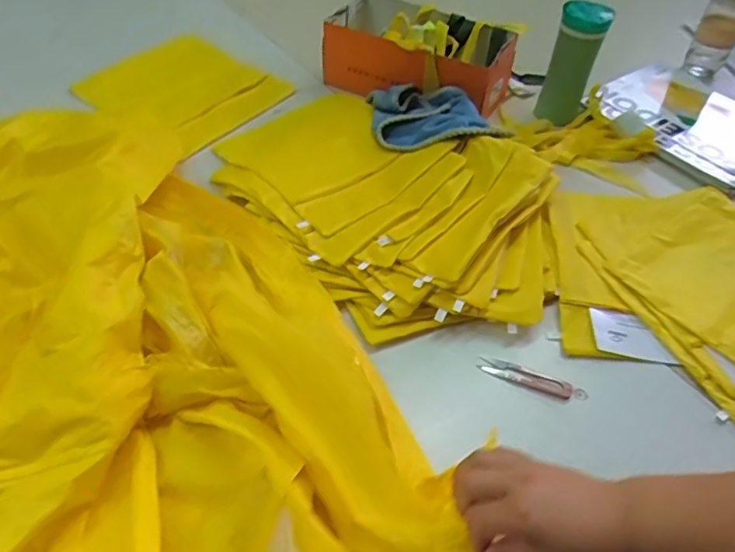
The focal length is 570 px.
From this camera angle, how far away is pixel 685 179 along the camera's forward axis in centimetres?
93.6

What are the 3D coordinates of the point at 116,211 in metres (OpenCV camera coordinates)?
(-0.263, -0.067, 0.600)

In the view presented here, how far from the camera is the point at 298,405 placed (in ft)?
1.743

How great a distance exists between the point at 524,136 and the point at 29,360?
2.421 feet

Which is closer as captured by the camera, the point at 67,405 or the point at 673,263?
the point at 67,405

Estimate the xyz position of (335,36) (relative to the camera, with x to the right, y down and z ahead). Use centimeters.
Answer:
(-5.5, -40.6, 96.8)

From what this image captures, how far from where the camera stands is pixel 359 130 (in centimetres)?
87.4

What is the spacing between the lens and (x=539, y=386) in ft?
2.084

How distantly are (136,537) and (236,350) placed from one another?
0.181 m

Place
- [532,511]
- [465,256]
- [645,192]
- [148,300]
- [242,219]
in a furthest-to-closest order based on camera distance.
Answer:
[645,192]
[242,219]
[465,256]
[148,300]
[532,511]

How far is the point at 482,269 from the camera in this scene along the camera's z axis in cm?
69.4

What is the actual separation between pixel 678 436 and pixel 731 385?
102mm

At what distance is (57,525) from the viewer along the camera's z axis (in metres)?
0.492

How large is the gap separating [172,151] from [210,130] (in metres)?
0.173

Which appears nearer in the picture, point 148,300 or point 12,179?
point 148,300

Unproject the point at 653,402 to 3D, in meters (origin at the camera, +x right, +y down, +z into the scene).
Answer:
(0.317, 0.140, 0.635)

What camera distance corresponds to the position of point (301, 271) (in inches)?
27.03

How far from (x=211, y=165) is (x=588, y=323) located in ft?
1.906

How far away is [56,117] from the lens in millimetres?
734

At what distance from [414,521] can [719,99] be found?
0.960 m

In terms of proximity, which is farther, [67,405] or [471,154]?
[471,154]

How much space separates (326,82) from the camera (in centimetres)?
104.6

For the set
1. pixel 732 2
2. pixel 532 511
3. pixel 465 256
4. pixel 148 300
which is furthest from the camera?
pixel 732 2
